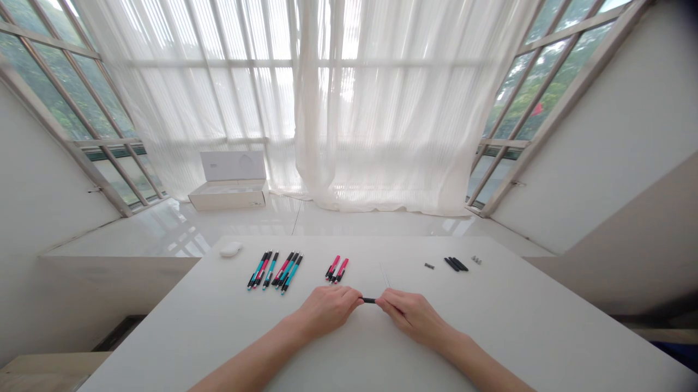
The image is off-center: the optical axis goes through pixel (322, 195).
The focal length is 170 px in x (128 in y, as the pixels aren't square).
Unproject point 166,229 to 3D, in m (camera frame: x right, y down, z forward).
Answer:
(-0.954, 0.278, 1.042)

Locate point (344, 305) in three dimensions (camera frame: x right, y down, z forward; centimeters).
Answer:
(3.8, 25.7, 29.8)

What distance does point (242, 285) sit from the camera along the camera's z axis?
0.396 metres

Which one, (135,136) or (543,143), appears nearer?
(543,143)

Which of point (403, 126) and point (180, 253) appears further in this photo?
point (180, 253)

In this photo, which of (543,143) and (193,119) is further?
(193,119)

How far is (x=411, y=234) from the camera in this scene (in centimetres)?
124.9

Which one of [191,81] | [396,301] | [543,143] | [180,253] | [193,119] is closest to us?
[396,301]

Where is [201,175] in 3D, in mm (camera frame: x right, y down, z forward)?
(-723, -160, 1015)

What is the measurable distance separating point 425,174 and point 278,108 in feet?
2.945

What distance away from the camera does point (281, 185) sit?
3.563 feet

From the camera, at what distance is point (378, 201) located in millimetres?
958

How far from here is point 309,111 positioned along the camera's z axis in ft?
2.600

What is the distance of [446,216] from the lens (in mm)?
863

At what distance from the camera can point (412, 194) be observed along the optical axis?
37.81 inches

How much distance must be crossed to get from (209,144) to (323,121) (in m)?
0.658

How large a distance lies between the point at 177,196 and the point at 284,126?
83.8cm

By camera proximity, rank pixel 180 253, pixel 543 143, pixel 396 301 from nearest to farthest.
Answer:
pixel 396 301, pixel 543 143, pixel 180 253

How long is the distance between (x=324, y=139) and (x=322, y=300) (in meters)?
0.845

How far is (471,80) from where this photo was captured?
2.424ft

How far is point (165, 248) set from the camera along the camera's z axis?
3.463 feet

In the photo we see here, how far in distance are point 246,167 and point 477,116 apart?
1217 mm

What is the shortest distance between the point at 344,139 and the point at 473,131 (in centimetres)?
60.9
